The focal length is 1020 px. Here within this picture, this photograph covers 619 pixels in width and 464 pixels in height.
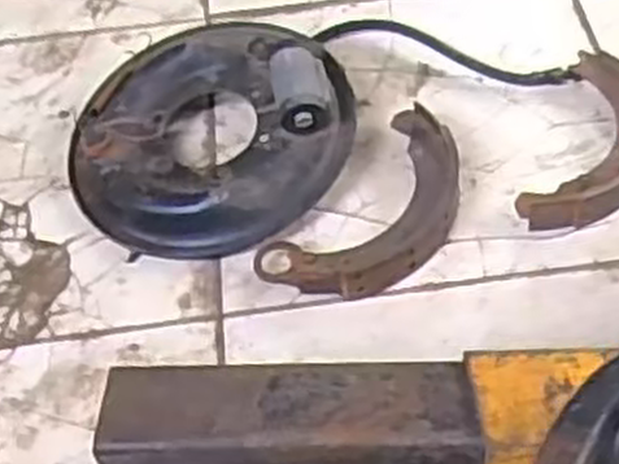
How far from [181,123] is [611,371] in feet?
2.140

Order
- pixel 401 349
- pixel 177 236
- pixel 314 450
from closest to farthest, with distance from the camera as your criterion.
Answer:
1. pixel 314 450
2. pixel 401 349
3. pixel 177 236

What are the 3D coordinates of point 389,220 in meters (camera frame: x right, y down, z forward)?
(0.071, -0.010, 0.899)

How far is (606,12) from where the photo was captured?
3.479 ft

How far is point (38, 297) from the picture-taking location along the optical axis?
90.5 centimetres

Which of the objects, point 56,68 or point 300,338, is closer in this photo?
point 300,338

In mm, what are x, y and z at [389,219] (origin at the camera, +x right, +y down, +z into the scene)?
(71, -11, 902)

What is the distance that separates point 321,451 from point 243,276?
12.00 inches

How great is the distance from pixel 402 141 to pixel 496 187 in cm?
10.0

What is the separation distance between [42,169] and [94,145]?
0.069 metres

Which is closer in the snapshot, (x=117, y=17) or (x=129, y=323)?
(x=129, y=323)

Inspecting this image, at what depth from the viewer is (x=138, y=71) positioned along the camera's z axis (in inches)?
39.30

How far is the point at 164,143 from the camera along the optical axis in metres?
0.971

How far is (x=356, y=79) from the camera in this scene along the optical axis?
3.375 ft

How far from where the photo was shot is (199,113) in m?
1.023

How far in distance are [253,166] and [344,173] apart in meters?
0.090

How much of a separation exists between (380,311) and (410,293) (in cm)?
3.1

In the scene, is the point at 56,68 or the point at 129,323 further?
the point at 56,68

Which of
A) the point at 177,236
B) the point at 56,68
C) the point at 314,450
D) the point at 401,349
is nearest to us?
the point at 314,450

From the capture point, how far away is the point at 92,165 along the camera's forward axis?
95.6 centimetres

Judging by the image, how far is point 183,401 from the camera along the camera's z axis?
0.631 m

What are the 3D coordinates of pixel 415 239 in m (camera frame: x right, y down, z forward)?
(0.091, 0.006, 0.869)

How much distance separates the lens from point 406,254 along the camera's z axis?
848 millimetres
